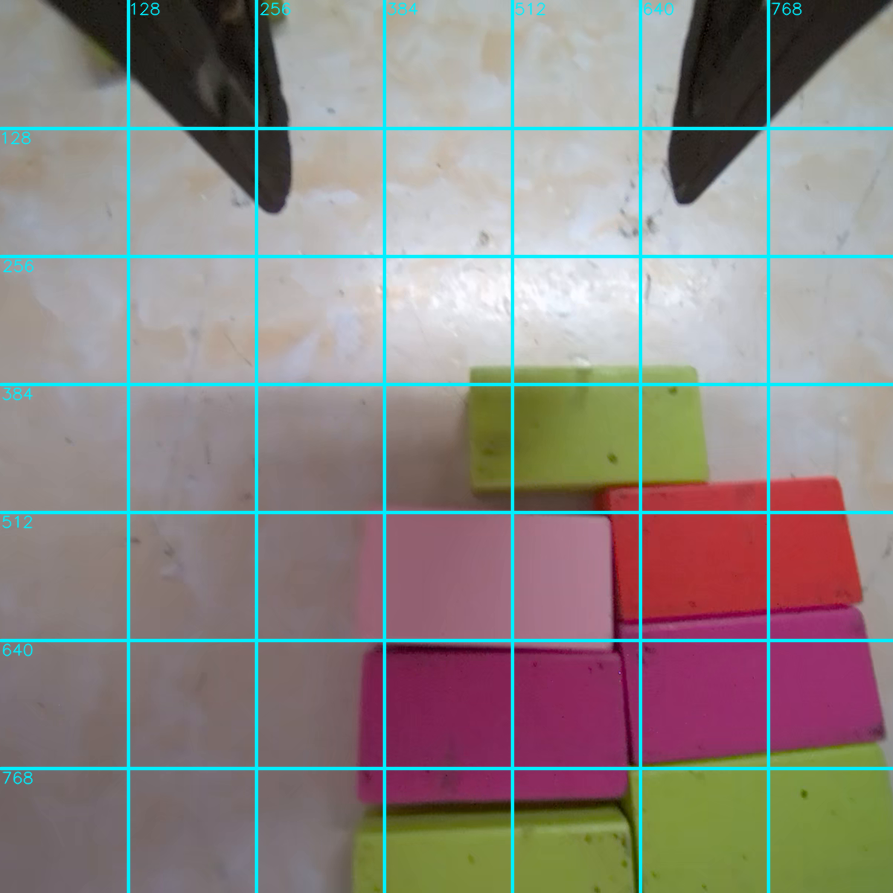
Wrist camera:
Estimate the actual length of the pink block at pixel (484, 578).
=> Approx. 6.2 centimeters.
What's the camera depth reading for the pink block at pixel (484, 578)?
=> Approx. 12.3 centimeters.
